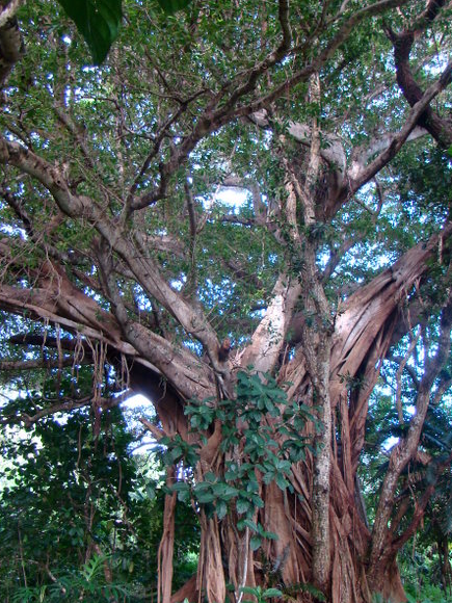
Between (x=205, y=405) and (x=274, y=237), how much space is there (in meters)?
2.18

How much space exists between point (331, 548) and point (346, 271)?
375 centimetres

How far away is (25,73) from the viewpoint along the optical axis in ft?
16.0

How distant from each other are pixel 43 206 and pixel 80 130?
39.3 inches

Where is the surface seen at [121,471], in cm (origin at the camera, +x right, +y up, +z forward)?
(-109, -176, 671)

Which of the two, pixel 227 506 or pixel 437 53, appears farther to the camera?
pixel 437 53

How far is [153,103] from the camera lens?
5.72 metres

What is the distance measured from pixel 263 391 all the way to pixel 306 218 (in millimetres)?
1911

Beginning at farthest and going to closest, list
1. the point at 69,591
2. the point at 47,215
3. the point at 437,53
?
the point at 437,53 → the point at 47,215 → the point at 69,591

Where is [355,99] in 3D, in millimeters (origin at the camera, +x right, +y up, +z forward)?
(1360, 2111, 6764)

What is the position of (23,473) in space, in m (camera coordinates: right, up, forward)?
(-2.16, -1.84, 6.93)

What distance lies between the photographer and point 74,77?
17.2 ft

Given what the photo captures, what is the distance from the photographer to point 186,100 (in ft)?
14.9

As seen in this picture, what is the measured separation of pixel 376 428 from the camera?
26.3 ft

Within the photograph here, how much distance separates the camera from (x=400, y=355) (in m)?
8.88

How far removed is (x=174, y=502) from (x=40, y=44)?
397cm

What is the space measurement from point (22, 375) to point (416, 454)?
195 inches

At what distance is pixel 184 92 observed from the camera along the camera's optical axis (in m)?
5.22

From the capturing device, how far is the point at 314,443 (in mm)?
5648

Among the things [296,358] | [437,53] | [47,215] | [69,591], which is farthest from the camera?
[437,53]

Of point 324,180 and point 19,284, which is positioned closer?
point 19,284

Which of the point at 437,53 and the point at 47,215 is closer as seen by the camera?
the point at 47,215

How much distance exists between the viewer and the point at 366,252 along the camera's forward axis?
348 inches
